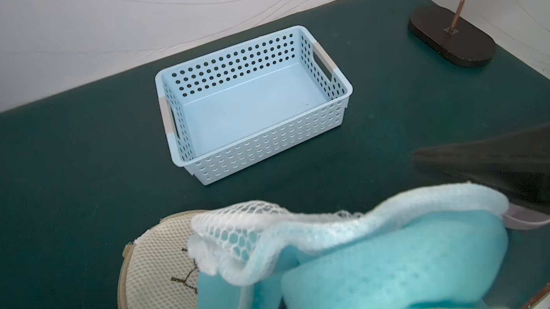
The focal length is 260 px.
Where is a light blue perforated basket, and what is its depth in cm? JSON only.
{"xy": [250, 99], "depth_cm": 53.5}
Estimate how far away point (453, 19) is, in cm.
59.8
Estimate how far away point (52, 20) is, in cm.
49.0
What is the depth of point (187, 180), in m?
0.443
